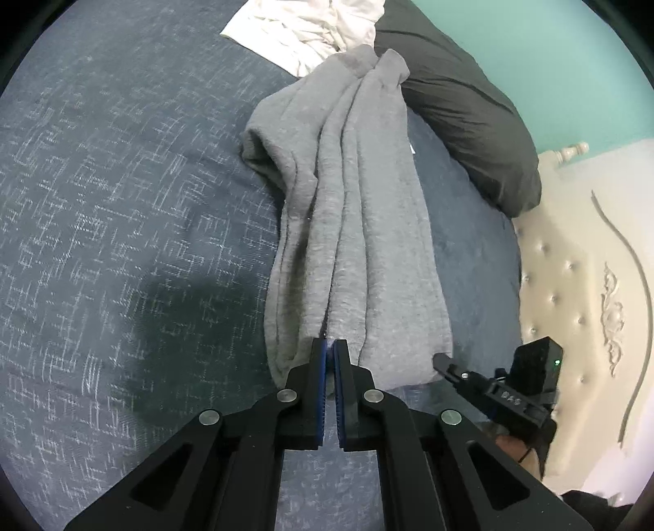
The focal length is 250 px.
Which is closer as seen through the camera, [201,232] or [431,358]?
[201,232]

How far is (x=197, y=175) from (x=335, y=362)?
0.456ft

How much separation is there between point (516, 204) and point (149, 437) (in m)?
0.848

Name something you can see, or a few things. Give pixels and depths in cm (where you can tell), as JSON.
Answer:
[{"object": "dark pillow", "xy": [470, 122], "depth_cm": 38.9}, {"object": "grey garment", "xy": [352, 229], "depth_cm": 15.7}, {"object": "crumpled white garment", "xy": [311, 33]}, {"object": "teal wall", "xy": [551, 61]}, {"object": "dark blue patterned bedspread", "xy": [122, 204], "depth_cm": 10.2}, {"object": "cream tufted headboard", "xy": [572, 286]}]

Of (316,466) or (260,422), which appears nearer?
(260,422)

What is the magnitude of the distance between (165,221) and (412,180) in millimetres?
231

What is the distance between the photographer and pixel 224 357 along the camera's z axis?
0.425 ft

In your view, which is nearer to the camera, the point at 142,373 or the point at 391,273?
the point at 142,373

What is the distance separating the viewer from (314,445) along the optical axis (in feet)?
0.204

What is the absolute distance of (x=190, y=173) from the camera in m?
0.134

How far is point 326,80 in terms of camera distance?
7.78 inches

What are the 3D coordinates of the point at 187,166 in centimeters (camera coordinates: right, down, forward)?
(-9.0, -7.1, 13.3)

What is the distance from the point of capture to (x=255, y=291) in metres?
0.151

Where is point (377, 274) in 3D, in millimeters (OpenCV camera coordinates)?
(33, -1, 161)

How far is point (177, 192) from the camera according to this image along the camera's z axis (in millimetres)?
127

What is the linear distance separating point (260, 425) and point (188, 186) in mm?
139

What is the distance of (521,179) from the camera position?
1.571ft

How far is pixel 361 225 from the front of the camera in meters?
0.165
